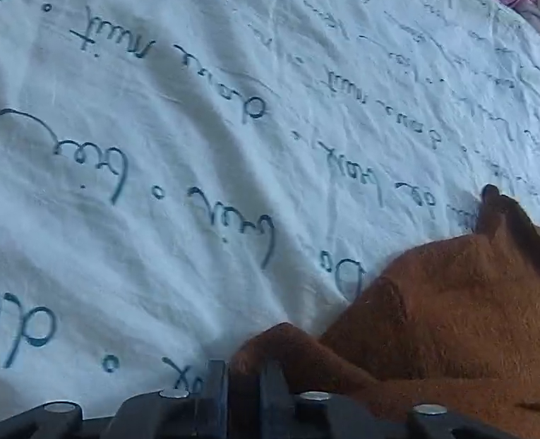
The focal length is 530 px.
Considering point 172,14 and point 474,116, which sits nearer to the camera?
point 172,14

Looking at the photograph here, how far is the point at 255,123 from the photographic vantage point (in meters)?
0.23

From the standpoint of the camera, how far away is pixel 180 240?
6.91 inches

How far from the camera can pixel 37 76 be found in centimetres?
17.7

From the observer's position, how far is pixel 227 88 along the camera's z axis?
0.765 feet

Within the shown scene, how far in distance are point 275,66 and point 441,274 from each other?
0.13m

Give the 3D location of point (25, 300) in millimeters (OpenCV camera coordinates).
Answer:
(-68, 22, 135)

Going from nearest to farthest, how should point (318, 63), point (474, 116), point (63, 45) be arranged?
point (63, 45) < point (318, 63) < point (474, 116)

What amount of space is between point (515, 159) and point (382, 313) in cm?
25.2

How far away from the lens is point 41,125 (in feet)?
0.55

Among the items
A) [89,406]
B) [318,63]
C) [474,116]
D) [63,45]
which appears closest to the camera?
[89,406]

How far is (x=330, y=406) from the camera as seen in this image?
0.322ft

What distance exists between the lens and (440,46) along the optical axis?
0.42 metres

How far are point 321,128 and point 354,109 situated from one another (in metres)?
0.04

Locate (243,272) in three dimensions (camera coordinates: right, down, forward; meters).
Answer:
(-0.009, 0.018, 0.184)

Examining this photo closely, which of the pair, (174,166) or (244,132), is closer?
(174,166)

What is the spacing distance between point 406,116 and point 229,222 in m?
0.18

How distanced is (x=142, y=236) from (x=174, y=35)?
0.356ft

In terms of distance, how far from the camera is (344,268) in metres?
0.21

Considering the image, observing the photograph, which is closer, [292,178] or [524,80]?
[292,178]

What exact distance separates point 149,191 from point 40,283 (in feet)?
0.17

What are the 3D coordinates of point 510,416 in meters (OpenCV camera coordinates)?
(0.099, 0.078, 0.187)

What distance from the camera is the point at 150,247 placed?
168 mm
